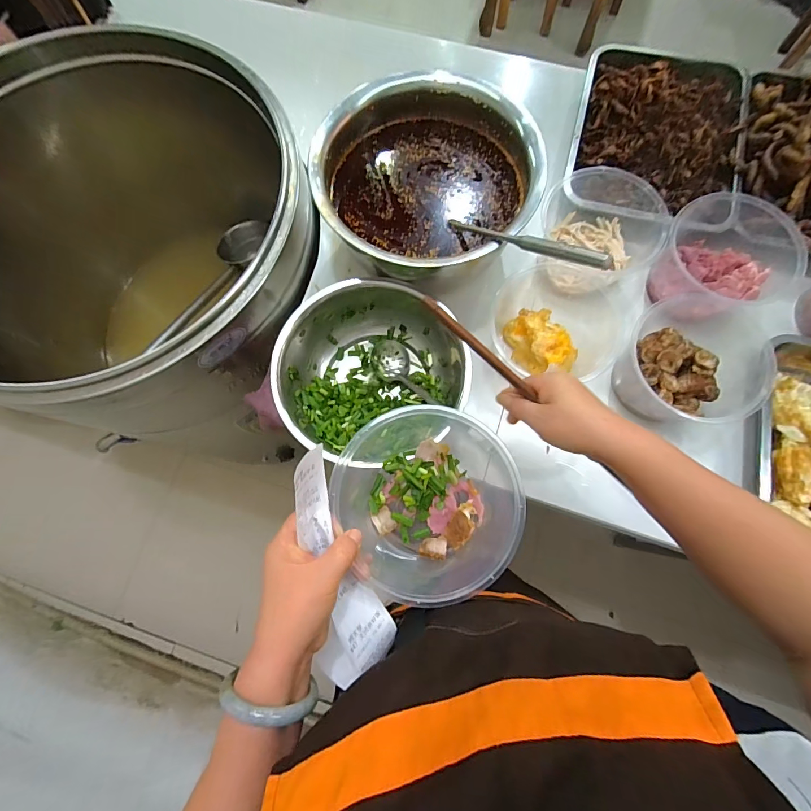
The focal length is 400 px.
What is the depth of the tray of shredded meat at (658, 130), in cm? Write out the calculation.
Opposite edges: (573, 136), (742, 134)
Real size ≈ 28.1 cm
Size in pixels = √((742 - 573)² + (136 - 134)²) = 169 px
Depth = focal length · real size / size in pixels = 400 · 28.1 / 169 = 66.5 cm
